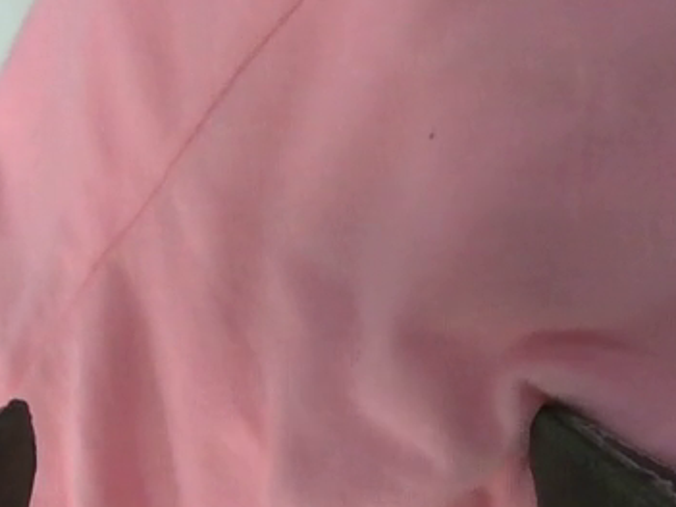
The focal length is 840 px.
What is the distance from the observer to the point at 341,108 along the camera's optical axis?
0.502ft

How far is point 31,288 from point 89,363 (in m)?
0.03

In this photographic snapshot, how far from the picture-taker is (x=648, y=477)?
10.6 cm

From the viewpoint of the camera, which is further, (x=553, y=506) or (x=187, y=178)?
(x=187, y=178)

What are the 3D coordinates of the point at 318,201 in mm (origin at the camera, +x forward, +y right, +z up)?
(157, -4, 10)

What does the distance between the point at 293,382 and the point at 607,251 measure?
2.53 inches

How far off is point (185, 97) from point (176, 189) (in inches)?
0.75

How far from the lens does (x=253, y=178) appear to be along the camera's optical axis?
0.17 m

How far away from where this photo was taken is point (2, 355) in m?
0.22

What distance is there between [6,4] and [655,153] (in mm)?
162

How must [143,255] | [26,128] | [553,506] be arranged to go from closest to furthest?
[553,506], [143,255], [26,128]

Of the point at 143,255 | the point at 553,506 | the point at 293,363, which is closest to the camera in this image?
the point at 553,506

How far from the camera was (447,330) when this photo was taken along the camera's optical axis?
0.14 meters

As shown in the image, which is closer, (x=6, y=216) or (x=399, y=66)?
(x=399, y=66)

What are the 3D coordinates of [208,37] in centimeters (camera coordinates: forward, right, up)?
(16.8, -2.6, 4.3)

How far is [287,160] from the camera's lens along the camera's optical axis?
16.1cm

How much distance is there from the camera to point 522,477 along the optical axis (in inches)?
5.75

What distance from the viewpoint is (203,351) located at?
0.18 meters

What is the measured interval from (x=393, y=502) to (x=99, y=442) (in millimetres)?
78

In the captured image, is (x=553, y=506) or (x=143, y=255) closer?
(x=553, y=506)

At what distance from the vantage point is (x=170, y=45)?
0.570ft

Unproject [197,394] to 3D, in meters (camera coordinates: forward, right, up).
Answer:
(0.181, -0.031, -0.031)

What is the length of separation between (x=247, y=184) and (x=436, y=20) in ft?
0.16
